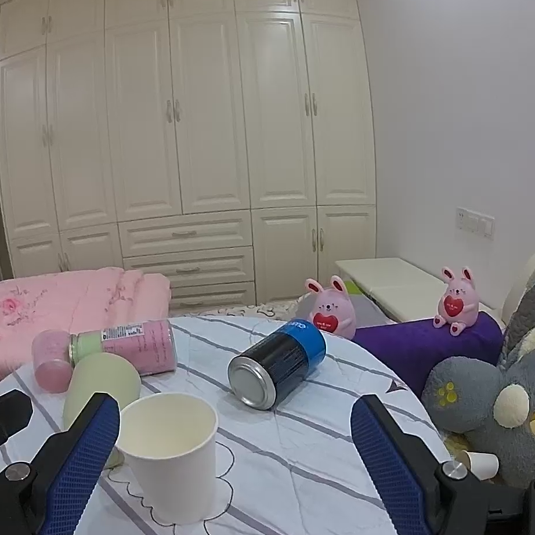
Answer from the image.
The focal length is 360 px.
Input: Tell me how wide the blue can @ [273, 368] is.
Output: roughly 0.062 m
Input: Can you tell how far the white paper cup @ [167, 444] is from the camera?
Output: roughly 0.257 m
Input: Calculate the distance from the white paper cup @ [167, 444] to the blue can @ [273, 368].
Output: roughly 0.140 m
